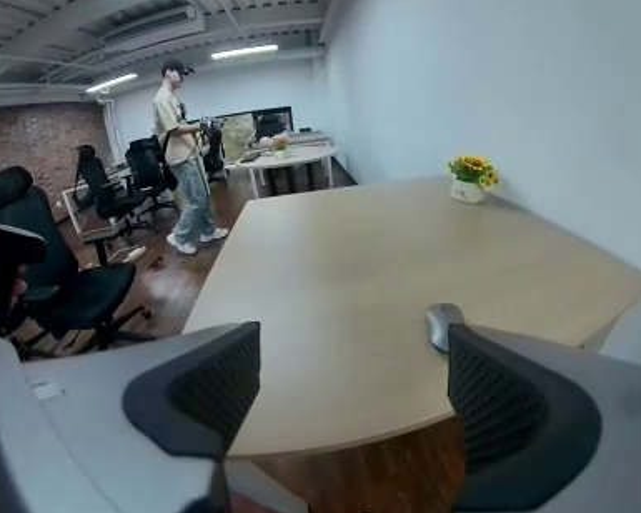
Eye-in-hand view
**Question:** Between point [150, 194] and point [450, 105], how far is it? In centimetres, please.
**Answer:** About 371.0 cm.

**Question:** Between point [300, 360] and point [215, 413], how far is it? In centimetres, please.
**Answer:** About 34.0 cm.

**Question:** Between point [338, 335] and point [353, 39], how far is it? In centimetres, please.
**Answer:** About 299.7 cm.

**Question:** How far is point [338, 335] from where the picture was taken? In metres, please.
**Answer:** Around 0.428 m.

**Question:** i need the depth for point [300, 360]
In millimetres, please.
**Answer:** 398 mm from the camera.

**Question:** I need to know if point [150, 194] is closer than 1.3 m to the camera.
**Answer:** nope

